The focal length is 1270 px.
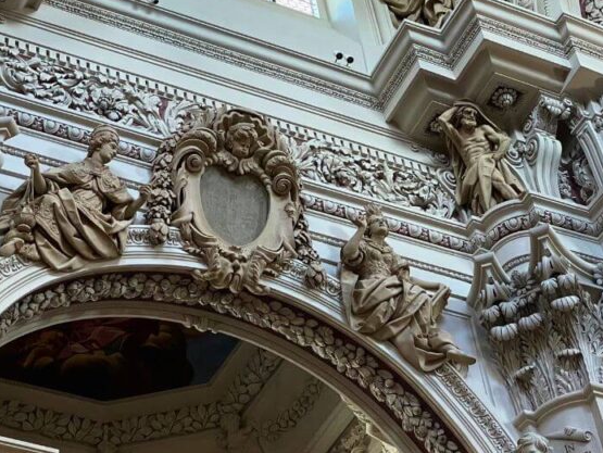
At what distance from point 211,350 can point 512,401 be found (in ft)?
13.7

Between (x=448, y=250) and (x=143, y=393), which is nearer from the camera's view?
(x=448, y=250)

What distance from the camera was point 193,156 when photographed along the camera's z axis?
7607mm

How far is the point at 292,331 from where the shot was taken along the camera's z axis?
7527 millimetres

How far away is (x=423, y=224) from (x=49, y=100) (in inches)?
103

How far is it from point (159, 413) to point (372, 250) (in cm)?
439

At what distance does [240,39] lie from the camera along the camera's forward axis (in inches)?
350

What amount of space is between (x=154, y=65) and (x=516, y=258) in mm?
2678

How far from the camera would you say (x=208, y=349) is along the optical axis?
11366 millimetres

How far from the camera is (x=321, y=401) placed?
10.8 meters

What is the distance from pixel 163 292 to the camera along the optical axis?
7.23 m

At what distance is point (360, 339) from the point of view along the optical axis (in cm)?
758

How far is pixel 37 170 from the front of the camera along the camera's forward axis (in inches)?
274

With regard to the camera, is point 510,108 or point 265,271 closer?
point 265,271

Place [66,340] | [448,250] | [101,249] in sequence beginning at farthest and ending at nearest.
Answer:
[66,340] → [448,250] → [101,249]

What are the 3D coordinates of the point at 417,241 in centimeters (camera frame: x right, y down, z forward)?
(77, 10, 841)

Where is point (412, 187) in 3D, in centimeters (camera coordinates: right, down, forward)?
(77, -27, 879)

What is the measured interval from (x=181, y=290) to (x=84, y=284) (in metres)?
0.61

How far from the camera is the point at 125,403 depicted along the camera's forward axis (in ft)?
37.7

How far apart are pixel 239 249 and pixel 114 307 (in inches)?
32.2

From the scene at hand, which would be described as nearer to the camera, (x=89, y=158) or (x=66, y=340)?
(x=89, y=158)

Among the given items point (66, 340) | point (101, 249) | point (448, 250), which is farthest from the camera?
point (66, 340)

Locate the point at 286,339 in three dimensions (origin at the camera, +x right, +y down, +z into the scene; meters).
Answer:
(-0.09, 0.67, 7.52)
